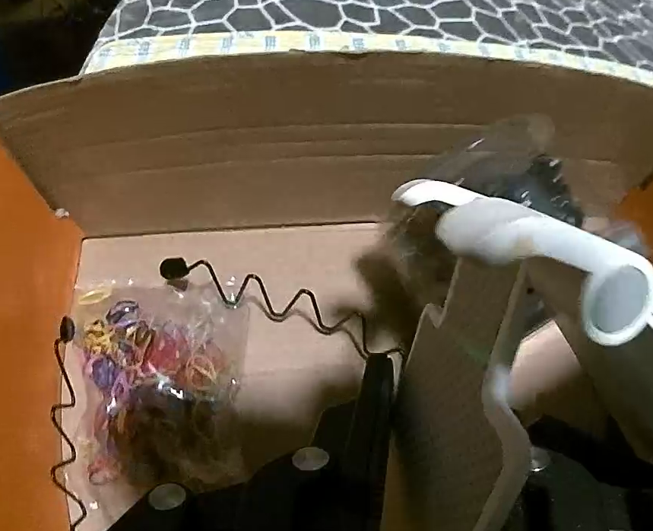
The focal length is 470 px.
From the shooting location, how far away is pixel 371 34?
0.283m

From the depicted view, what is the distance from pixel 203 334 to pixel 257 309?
0.083ft

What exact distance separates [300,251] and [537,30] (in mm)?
264

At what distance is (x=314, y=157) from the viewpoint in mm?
175

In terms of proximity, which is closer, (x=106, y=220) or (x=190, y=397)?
(x=190, y=397)

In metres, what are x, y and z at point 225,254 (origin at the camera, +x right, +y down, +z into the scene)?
(-0.045, -0.005, 0.204)

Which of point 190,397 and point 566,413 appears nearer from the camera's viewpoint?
point 190,397

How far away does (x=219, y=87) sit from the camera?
0.142 m

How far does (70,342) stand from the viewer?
18.2cm

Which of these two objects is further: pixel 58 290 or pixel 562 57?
pixel 562 57

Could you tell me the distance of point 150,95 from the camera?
14.0 centimetres

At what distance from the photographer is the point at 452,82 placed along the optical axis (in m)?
0.147

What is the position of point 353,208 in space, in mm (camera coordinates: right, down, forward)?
(12, -25, 204)

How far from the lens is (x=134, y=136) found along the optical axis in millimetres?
155

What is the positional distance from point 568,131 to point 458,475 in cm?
14.9

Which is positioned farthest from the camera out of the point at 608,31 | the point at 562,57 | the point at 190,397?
the point at 608,31

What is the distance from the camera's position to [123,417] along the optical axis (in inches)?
5.75

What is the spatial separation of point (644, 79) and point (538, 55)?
101 millimetres

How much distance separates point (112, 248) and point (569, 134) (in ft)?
0.678

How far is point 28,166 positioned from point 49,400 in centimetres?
9.0

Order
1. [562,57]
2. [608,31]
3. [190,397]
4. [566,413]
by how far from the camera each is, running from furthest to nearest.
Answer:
[608,31] > [562,57] > [566,413] > [190,397]

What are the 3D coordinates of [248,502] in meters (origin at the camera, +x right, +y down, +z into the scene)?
(-0.015, 0.040, 0.073)

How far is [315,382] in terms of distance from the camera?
181mm
